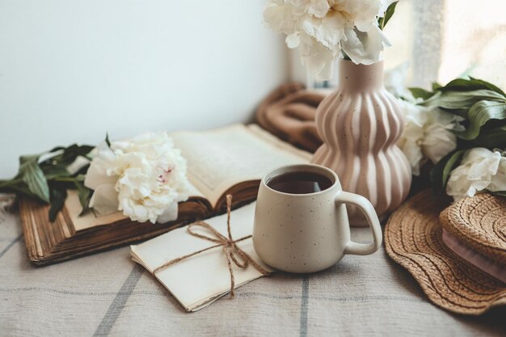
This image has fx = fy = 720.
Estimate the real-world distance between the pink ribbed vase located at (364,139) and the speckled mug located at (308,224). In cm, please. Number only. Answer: 14.4
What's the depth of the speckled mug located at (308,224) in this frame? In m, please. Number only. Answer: 0.722
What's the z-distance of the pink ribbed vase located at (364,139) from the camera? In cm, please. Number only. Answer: 81.1
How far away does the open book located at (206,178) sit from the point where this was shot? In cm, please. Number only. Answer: 93.0
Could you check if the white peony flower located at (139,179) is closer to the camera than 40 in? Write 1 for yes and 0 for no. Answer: 1
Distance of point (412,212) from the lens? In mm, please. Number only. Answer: 840
